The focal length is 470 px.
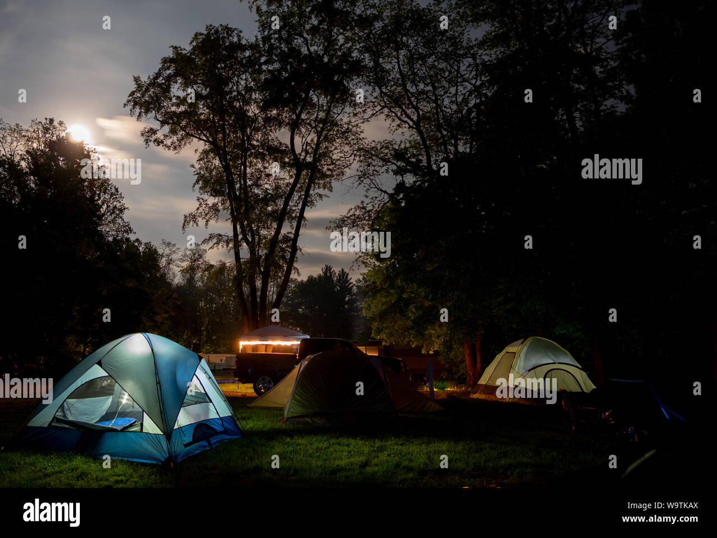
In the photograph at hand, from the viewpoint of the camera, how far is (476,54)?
19.3 metres

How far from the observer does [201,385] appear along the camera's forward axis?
29.0ft

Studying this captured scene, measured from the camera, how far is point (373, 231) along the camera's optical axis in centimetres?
2286

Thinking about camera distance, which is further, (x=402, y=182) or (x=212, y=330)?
(x=212, y=330)

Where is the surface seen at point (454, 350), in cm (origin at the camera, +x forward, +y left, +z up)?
(2342, -473, -402)

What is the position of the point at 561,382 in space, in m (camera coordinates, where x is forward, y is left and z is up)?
(13.97, -6.00, -3.35)

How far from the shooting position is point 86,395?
813cm

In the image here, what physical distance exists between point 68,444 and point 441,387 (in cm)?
1842

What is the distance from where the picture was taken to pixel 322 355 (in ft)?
36.5

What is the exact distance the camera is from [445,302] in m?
19.4

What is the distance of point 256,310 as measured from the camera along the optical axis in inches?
930

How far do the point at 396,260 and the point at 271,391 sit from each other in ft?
33.5

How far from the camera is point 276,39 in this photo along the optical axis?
75.4ft

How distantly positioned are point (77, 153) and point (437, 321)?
24.3m

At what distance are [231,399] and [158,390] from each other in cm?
848

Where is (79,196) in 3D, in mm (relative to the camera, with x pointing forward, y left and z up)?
(19144, 11254, 2929)

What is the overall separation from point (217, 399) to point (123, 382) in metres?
2.03

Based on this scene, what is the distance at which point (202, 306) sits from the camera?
67.0 m

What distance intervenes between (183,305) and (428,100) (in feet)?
163

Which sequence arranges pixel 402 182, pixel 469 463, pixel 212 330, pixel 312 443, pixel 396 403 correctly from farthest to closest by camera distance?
pixel 212 330 → pixel 402 182 → pixel 396 403 → pixel 312 443 → pixel 469 463

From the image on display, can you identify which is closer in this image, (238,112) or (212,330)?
(238,112)

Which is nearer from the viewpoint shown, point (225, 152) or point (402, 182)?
point (402, 182)

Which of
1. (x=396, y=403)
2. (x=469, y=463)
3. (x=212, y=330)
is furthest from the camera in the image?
(x=212, y=330)
